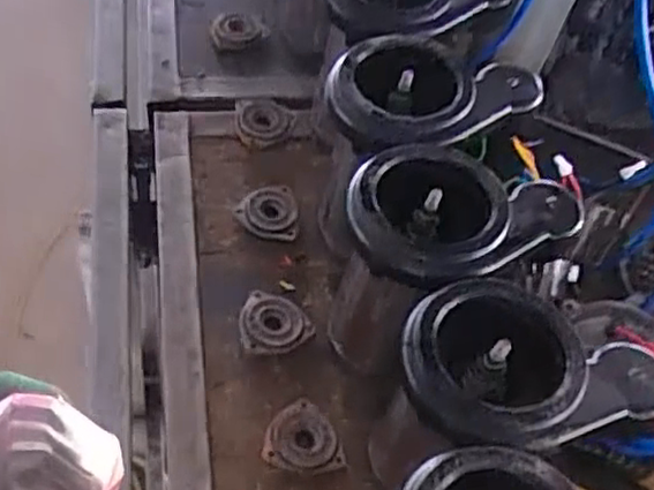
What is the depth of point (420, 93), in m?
0.621
